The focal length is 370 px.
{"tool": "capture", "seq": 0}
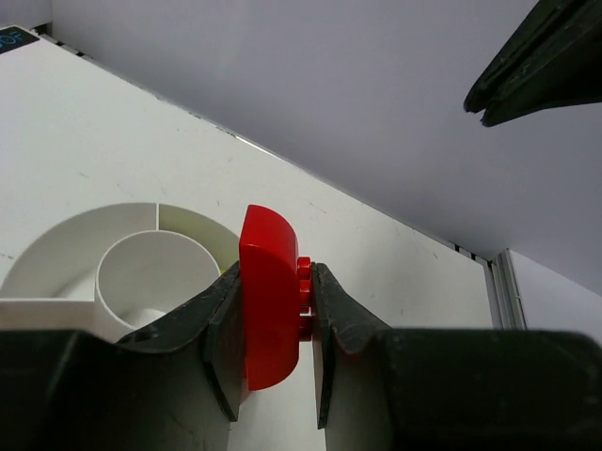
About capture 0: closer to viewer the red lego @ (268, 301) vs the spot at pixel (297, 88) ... red lego @ (268, 301)
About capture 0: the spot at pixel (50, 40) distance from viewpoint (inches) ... 19.4
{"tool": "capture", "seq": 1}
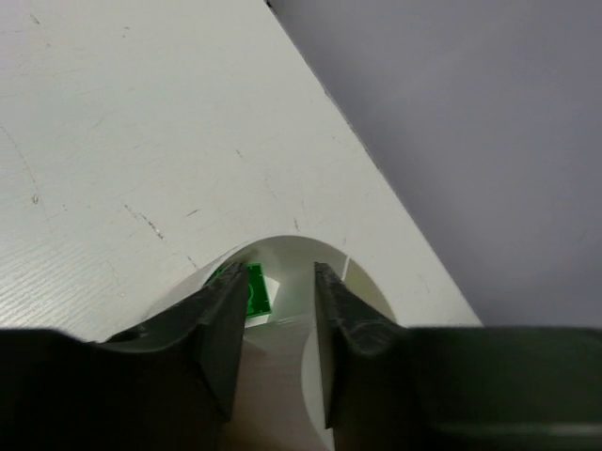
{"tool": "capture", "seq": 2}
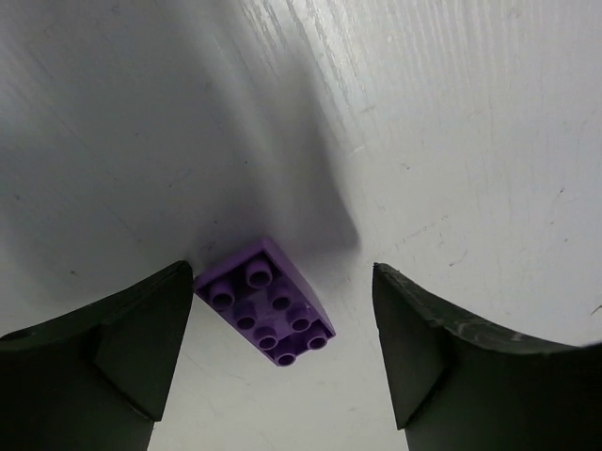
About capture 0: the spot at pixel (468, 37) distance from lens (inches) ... 15.7
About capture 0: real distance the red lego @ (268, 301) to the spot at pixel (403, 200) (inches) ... 18.2
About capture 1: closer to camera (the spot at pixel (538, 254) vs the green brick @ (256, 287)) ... green brick @ (256, 287)
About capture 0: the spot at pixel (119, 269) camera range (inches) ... 7.9
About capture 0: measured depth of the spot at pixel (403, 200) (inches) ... 21.7
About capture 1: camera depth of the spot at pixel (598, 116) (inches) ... 13.9
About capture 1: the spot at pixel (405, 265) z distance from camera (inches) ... 16.3
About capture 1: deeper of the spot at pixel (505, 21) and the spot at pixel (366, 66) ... spot at pixel (366, 66)
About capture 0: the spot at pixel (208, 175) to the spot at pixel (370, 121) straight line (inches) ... 8.8
